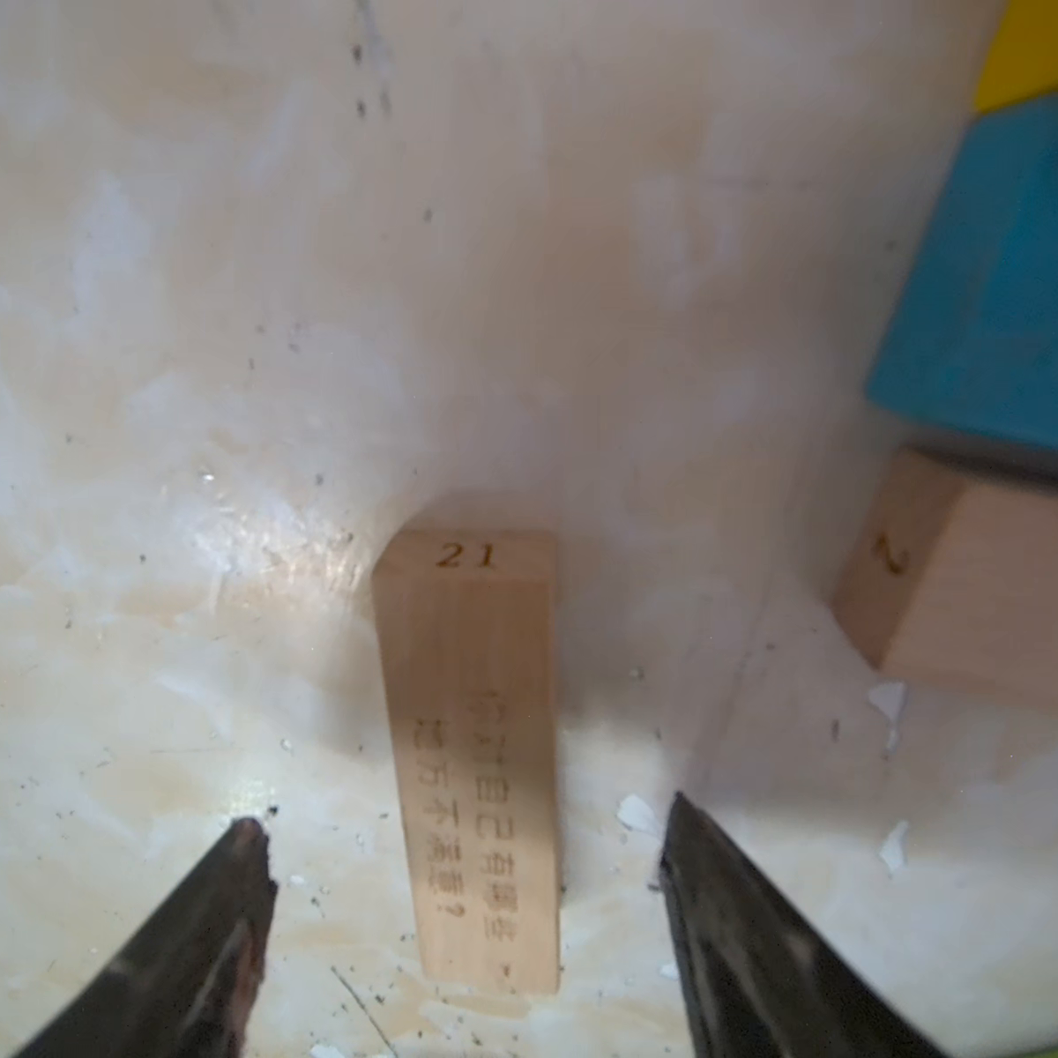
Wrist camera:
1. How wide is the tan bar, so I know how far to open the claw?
2.5 centimeters
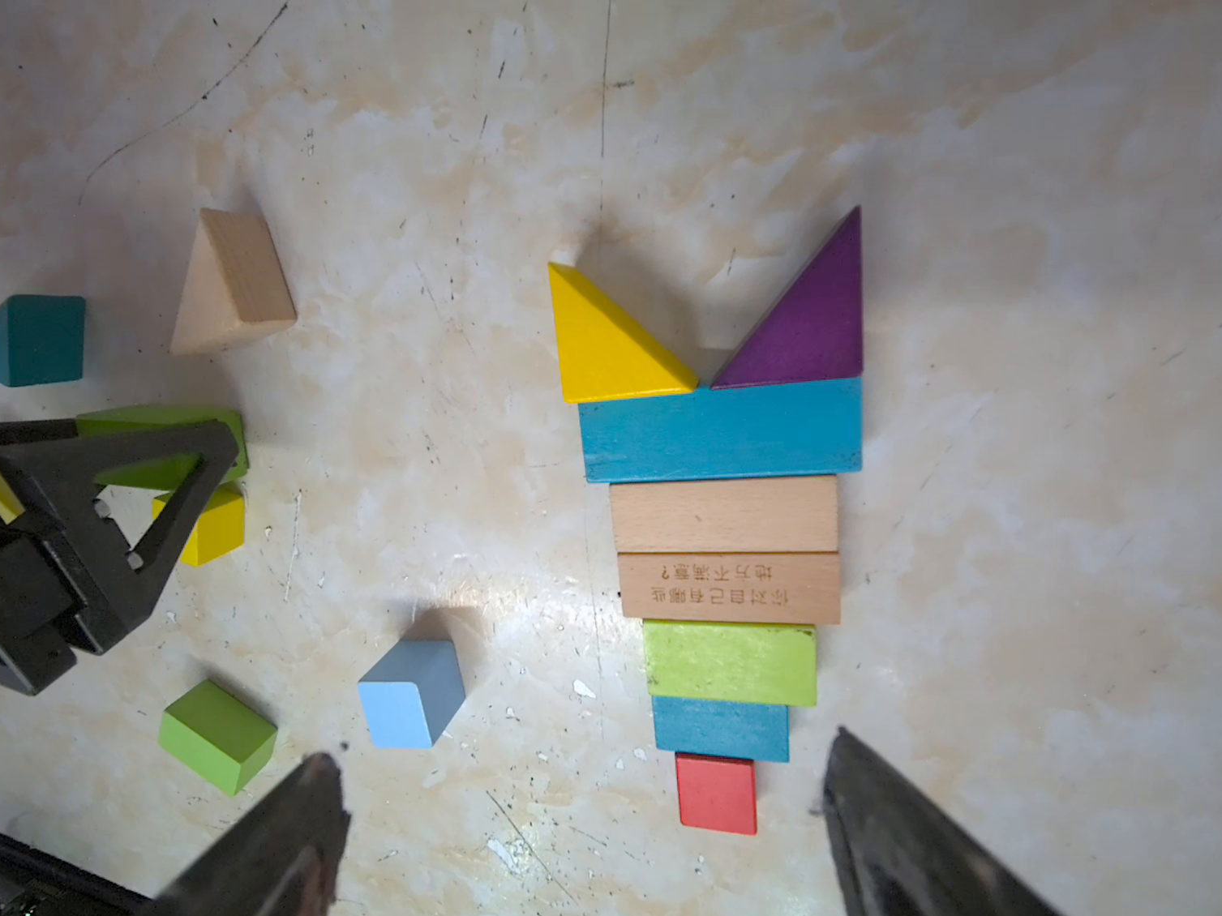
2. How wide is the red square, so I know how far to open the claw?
3.0 centimeters
